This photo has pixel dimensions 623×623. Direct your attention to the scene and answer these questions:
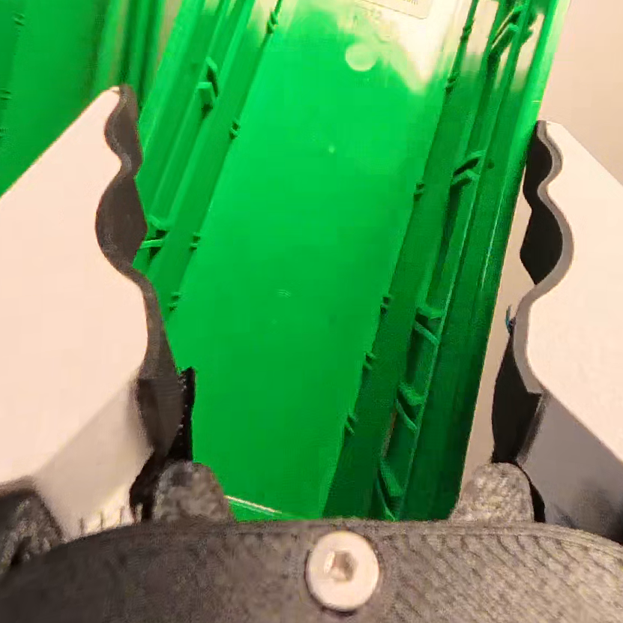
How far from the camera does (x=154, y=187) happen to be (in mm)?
159

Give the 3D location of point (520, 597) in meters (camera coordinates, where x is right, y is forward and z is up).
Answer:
(0.017, 0.056, -0.022)

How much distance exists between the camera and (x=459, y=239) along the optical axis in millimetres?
166

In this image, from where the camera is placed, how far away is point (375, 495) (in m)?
0.205

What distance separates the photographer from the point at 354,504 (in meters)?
0.223

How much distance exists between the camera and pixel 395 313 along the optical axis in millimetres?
230

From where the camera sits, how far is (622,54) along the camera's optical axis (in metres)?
0.398

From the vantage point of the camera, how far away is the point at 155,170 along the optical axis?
0.157 meters

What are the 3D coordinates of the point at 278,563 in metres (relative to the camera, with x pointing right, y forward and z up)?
(-0.003, 0.058, -0.020)

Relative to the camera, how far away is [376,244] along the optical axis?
0.786ft

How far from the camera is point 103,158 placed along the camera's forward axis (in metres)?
0.105
